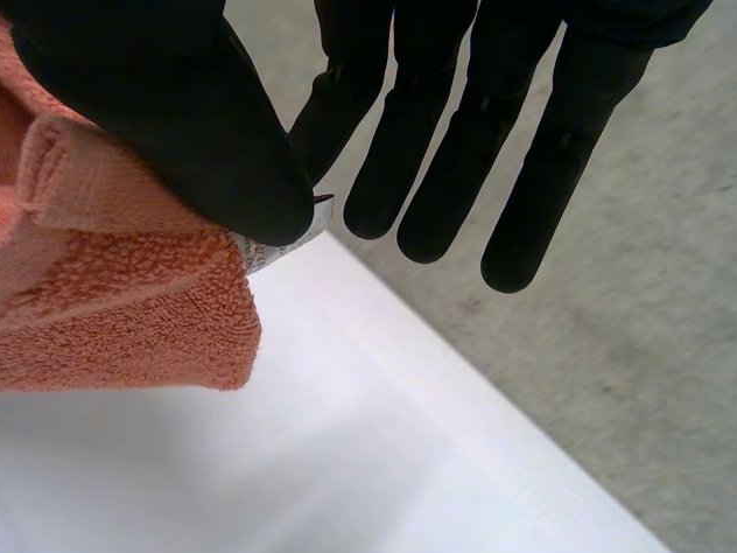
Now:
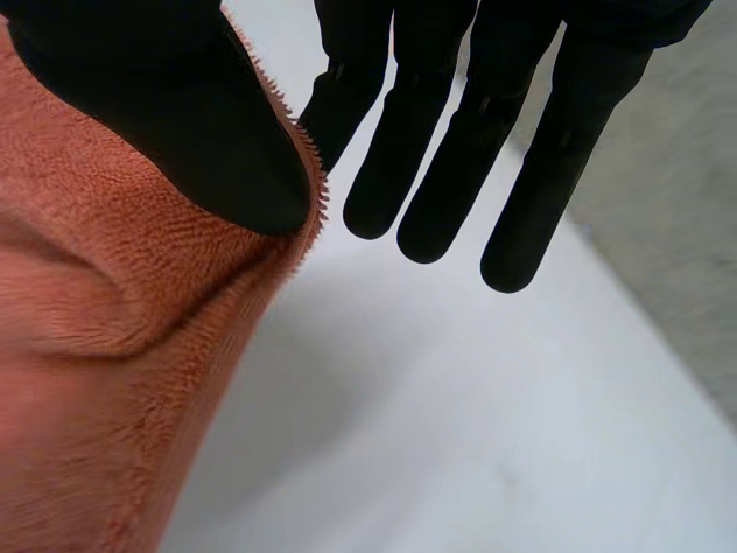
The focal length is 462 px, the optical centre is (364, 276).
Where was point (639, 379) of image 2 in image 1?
[566, 518]
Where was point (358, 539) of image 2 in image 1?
out of view
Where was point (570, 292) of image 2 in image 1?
[485, 443]
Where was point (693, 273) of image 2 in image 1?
[587, 401]
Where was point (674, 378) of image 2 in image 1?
[600, 505]
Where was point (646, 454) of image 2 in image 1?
out of view
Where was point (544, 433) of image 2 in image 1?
out of view
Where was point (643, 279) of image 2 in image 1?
[549, 412]
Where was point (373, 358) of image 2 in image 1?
out of view
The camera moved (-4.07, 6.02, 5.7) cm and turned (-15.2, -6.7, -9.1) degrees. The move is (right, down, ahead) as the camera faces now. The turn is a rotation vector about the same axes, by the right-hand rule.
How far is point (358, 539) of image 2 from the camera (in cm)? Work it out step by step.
Same point in image 1: out of view, so can't triangulate
Depth ≈ 23.3 cm
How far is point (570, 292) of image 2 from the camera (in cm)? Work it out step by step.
Same point in image 1: (485, 443)
Lens distortion: small
Corrected for the turn = (485, 443) rotated by (15.2, 6.7, 9.1) degrees = (517, 338)
Parallax in x = 517 - 570 = -53 px
Pixels from centre = 517 - 364 = 153 px
Depth = (focal length · move right - pixels from centre · move ahead) / parallax = (462 · (-4.07) - 153 · 5.7) / (-53) = (-1880.34 - 872.1) / (-53) = -2752.44 / (-53) = 51.9 cm
